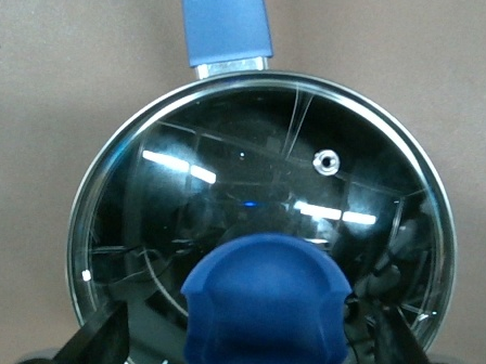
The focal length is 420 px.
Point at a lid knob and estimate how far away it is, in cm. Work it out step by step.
Pixel: (266, 317)
Endpoints: (188, 320), (343, 320)
Apparent span = 343 - 188 = 155 px
Actual span ≈ 5.1 cm
Depth = focal length · actual span / apparent span = 420 · 5.1 / 155 = 13.8 cm
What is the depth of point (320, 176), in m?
0.184
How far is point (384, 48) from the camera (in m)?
0.265
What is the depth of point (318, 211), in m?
0.186
